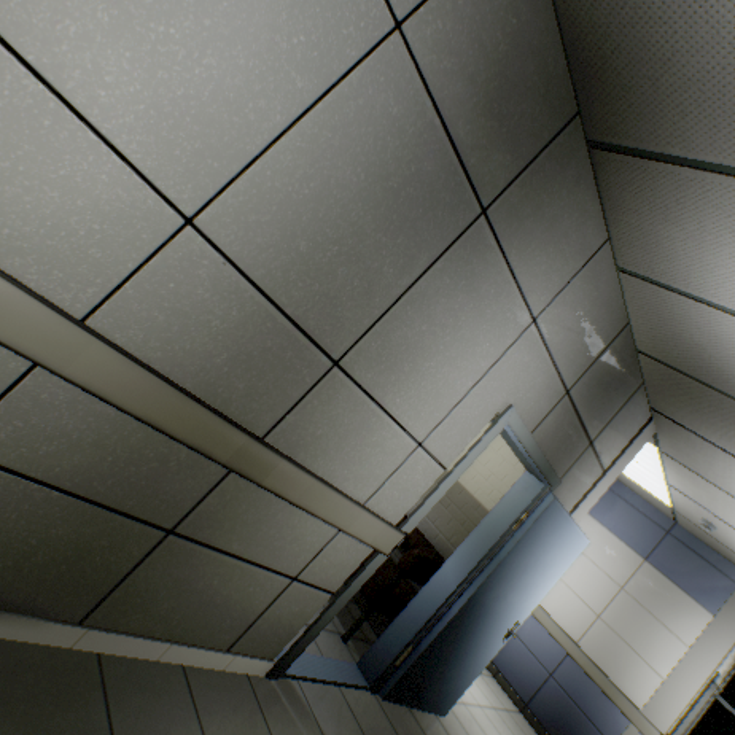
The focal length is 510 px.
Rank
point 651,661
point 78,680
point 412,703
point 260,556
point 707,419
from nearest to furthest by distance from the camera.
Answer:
point 78,680 → point 260,556 → point 707,419 → point 412,703 → point 651,661

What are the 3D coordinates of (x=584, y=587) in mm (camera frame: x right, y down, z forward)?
(3070, 3062, 7426)

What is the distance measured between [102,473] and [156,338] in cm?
57

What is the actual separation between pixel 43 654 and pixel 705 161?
335 cm

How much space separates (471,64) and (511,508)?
3.37 m

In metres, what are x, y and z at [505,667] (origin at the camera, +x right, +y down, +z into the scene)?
(1.92, 4.12, 7.46)

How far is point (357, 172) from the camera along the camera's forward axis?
189 cm

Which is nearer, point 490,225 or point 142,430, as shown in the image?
point 142,430

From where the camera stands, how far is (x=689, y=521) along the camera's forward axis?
666 centimetres

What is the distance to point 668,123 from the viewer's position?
2014 mm

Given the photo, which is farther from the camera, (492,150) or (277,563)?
(277,563)

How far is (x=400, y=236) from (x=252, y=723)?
2.56m

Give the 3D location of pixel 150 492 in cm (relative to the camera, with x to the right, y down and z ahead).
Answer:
(-87, 49, 212)

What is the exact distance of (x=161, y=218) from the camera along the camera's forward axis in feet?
5.27

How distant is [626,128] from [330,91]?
4.66 ft

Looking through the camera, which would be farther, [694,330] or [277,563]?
[694,330]

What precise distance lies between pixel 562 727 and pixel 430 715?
3266mm

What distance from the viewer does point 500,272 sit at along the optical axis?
2627 mm

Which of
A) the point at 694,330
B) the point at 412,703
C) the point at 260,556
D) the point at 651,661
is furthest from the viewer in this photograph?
the point at 651,661

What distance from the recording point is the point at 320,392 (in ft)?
7.72

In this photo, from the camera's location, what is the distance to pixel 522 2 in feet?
6.22

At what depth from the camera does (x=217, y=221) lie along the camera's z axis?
1.70m

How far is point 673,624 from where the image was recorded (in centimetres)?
674
